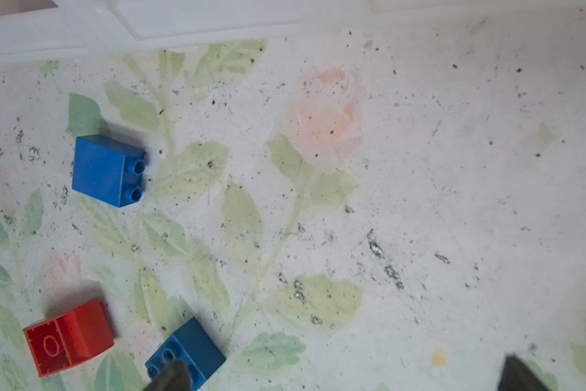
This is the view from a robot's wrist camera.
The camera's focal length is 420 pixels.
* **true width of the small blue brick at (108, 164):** 4.5 cm
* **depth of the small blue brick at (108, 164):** 25.2 cm
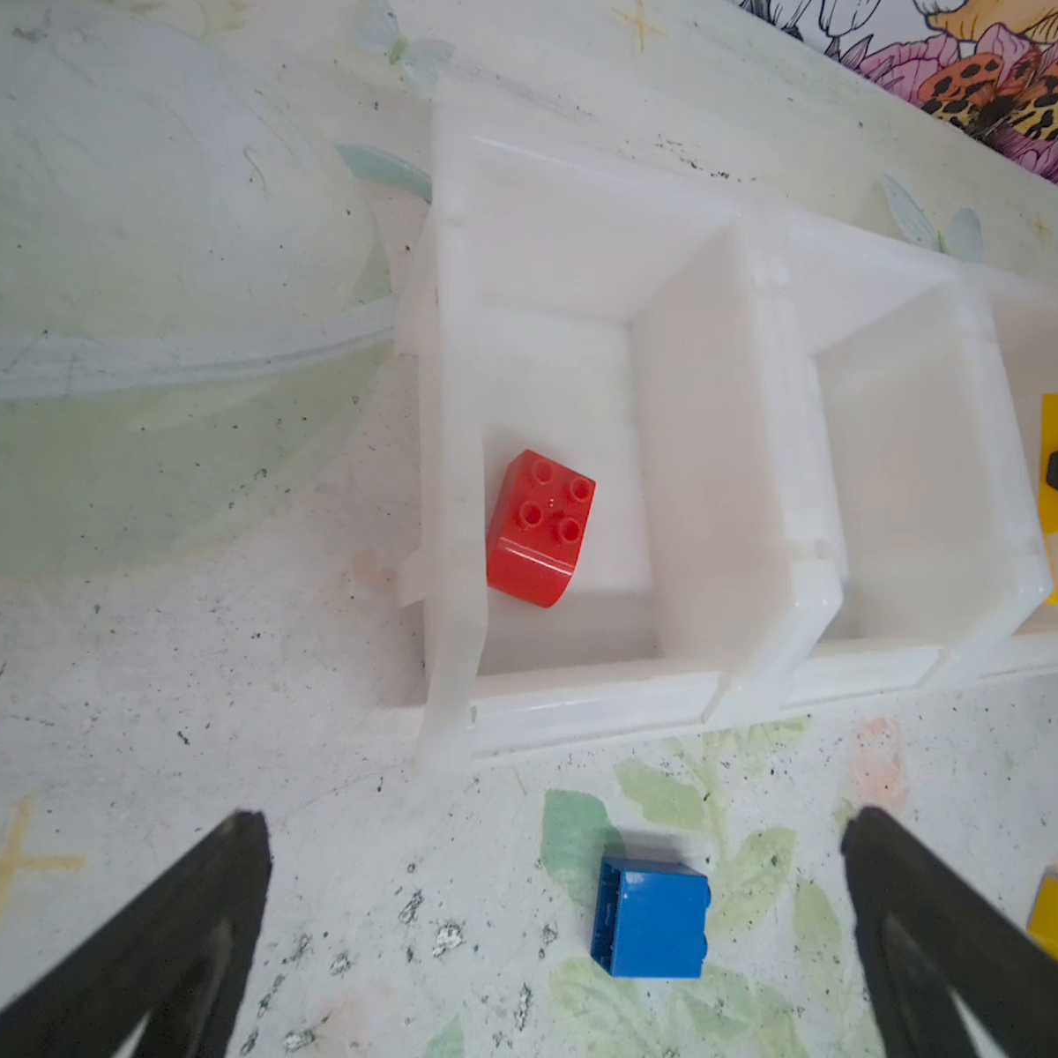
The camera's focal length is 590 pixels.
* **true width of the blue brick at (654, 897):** 4.0 cm
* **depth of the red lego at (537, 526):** 21.1 cm
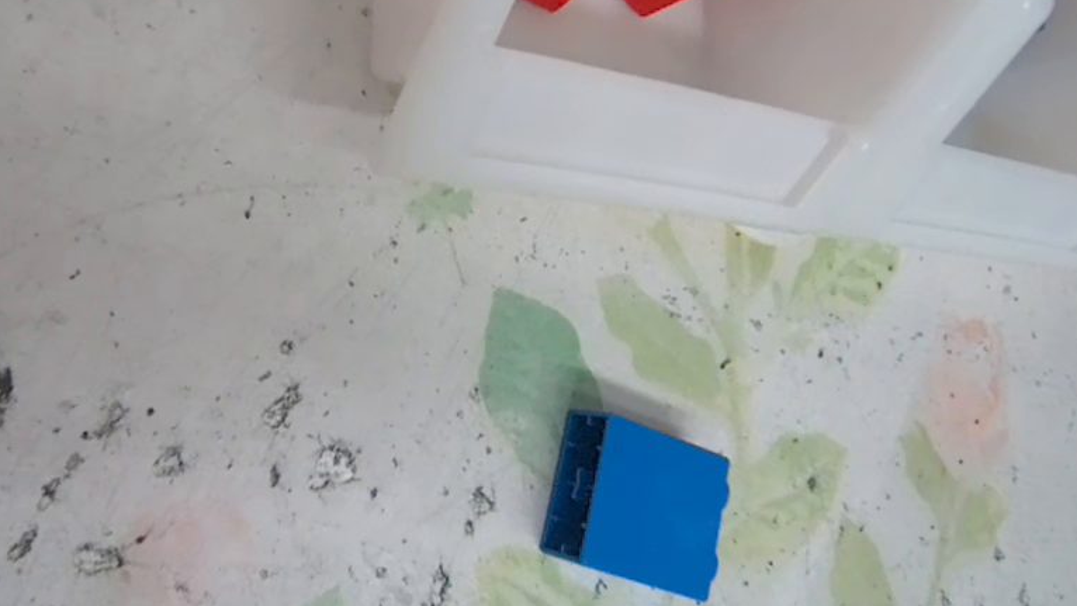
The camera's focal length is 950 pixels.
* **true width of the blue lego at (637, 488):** 3.9 cm
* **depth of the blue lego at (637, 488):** 20.7 cm
